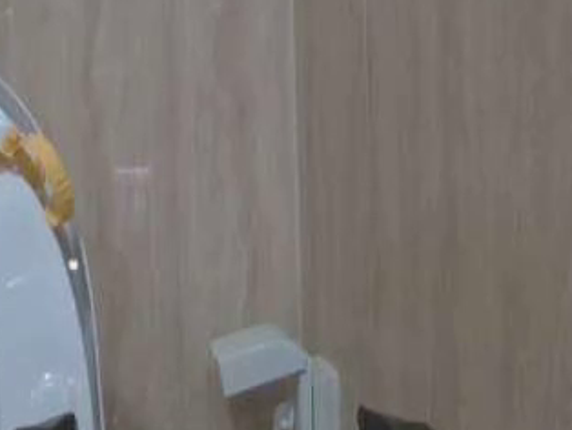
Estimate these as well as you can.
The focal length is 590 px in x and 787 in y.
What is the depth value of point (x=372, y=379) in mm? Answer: 678
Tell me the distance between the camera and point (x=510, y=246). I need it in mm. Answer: 455
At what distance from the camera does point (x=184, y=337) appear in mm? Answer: 866
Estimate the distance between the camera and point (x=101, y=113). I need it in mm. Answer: 833
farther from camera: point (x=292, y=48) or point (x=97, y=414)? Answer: point (x=292, y=48)
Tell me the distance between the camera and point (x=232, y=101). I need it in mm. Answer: 887
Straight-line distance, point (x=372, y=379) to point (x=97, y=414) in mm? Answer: 319
